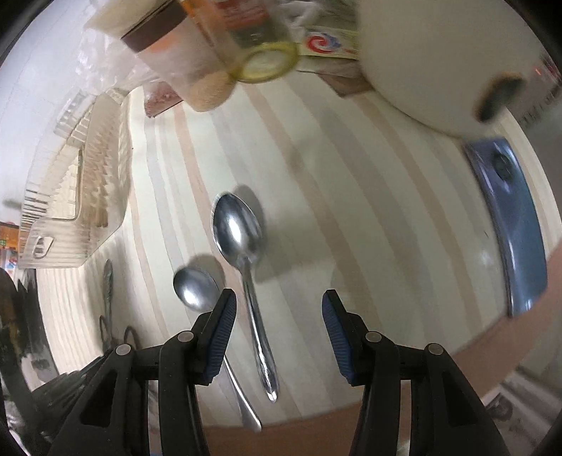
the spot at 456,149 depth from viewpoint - 13.1cm
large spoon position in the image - 241,243
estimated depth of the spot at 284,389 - 13.3cm
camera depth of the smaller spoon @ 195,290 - 14.4cm
